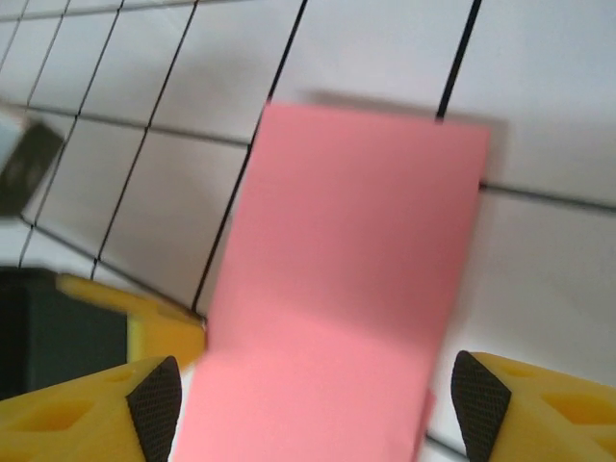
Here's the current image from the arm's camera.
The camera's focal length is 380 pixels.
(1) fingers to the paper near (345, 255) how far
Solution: roughly 3.2 inches
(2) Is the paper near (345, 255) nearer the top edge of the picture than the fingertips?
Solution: yes
